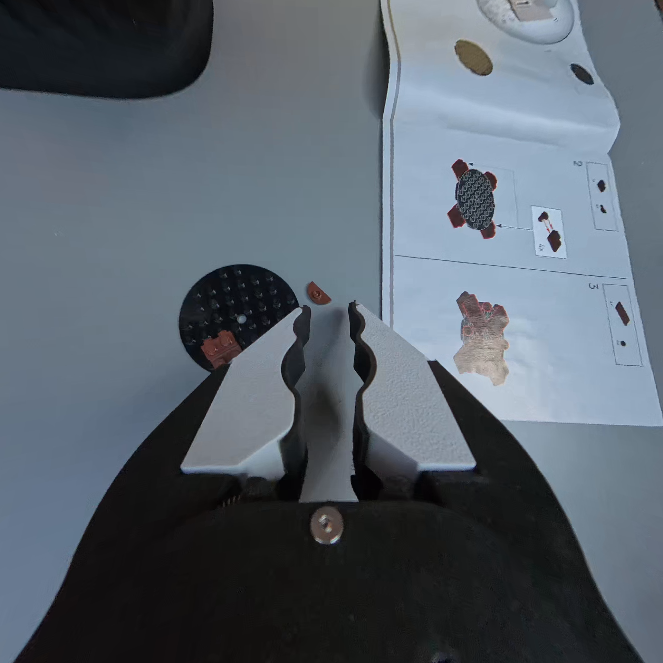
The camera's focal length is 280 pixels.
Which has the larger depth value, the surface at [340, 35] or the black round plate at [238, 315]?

The surface at [340, 35].

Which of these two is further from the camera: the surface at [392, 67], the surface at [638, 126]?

The surface at [638, 126].

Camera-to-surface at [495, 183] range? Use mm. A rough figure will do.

193 mm.

